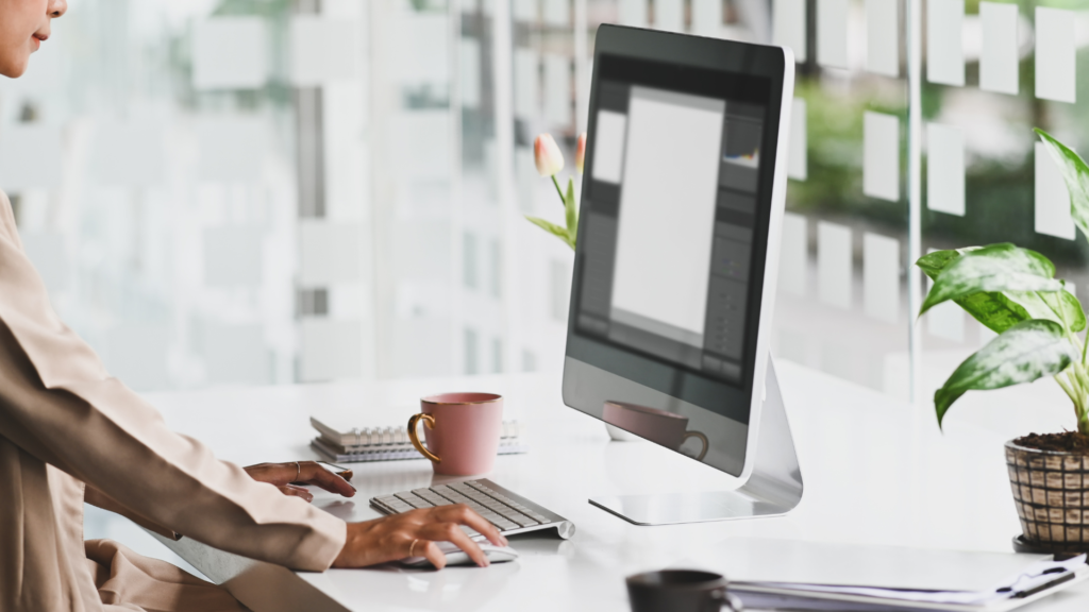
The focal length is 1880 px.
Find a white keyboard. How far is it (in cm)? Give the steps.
Position in the image: (484, 505)
Edges: (372, 497), (573, 524)
Span in the image = sqrt((573 - 372)^2 + (524 - 497)^2) = 203 px
Physical span: about 20.3 cm
Depth = focal length * physical span / span in the image = 1880 * 20.3 / 203 = 188.0 cm
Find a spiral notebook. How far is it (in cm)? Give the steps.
Position in the image: (387, 442)
Edges: (311, 442), (522, 442)
Span in the image = 522 - 311 = 211 px
Physical span: about 24.0 cm
Depth = focal length * physical span / span in the image = 1880 * 24.0 / 211 = 213.8 cm
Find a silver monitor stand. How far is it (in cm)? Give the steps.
Position in the image: (738, 502)
Edges: (636, 524), (792, 449)
Span in the image = sqrt((792 - 636)^2 + (524 - 449)^2) = 173 px
Physical span: about 17.7 cm
Depth = focal length * physical span / span in the image = 1880 * 17.7 / 173 = 192.3 cm
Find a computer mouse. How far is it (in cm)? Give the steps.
Position in the image: (463, 556)
Edges: (401, 560), (517, 551)
Span in the image = sqrt((517 - 401)^2 + (560 - 551)^2) = 116 px
Physical span: about 10.8 cm
Depth = focal length * physical span / span in the image = 1880 * 10.8 / 116 = 175.0 cm
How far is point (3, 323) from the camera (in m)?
1.66
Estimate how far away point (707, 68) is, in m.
1.88
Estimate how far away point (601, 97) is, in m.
2.09
